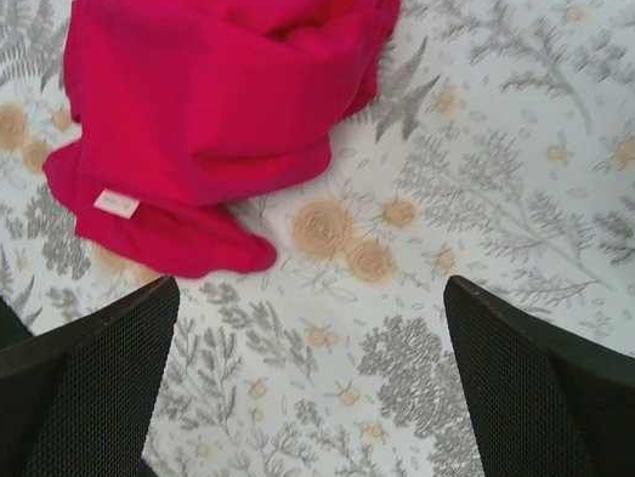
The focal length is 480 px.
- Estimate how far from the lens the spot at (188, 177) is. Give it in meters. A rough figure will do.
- 0.28 m
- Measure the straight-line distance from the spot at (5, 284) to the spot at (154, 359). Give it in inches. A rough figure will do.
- 14 in
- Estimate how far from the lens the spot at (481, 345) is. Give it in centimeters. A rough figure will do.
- 12 cm
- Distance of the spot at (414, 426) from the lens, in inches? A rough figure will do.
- 13 in
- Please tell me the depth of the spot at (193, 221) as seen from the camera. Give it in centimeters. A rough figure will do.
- 32 cm
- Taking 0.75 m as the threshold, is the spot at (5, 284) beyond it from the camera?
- no
